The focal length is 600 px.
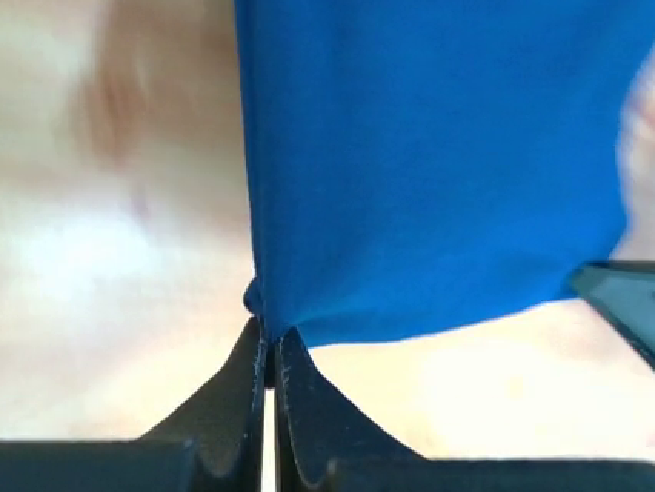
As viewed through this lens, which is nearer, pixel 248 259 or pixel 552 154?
pixel 248 259

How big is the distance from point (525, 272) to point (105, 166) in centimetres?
19.2

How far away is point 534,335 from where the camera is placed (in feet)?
1.161

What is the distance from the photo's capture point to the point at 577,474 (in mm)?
34

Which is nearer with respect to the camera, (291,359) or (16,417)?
(291,359)

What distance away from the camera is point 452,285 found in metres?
0.261

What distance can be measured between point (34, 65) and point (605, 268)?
24.9 centimetres

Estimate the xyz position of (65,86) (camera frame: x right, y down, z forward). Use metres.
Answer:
(-0.073, -0.045, 0.162)

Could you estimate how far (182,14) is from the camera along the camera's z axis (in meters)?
0.173

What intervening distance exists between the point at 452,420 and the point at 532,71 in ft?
0.636

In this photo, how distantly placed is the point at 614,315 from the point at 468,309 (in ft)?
0.226

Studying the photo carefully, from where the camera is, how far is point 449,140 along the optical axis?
0.235m

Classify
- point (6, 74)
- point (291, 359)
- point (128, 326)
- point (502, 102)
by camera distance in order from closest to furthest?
point (291, 359) < point (6, 74) < point (128, 326) < point (502, 102)

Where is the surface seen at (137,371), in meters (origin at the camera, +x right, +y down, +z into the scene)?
(-0.069, 0.046, 0.213)

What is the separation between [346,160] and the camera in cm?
20.6

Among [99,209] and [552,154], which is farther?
[552,154]

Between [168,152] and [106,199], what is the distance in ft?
0.079

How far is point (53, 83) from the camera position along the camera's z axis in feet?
0.526

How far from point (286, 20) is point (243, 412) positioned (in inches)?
5.12

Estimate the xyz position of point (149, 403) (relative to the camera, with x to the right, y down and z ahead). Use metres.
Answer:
(-0.068, 0.060, 0.222)

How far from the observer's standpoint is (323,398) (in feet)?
0.310

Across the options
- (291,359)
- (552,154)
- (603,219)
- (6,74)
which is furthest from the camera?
(603,219)

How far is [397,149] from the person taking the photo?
0.723ft
